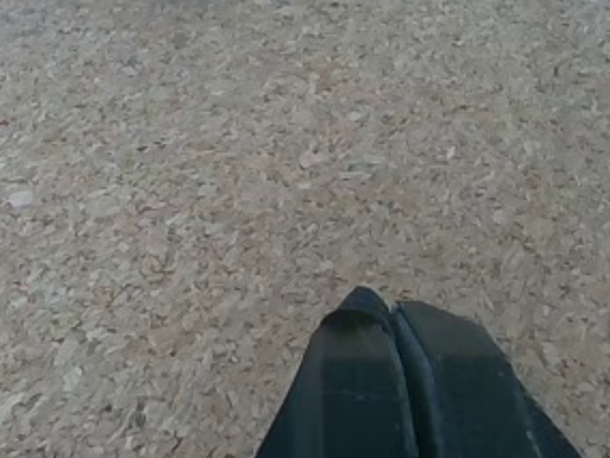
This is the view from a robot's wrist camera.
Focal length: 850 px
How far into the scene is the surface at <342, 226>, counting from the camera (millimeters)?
It's 123 millimeters away.
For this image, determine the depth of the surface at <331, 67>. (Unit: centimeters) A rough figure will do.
Estimated at 15 centimeters.
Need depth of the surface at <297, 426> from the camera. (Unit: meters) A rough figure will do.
Somewhere near 0.08 meters.
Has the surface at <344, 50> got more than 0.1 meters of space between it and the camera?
yes
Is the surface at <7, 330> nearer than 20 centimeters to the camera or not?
yes
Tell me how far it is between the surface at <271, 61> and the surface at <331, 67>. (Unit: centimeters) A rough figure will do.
I get 1 centimeter.
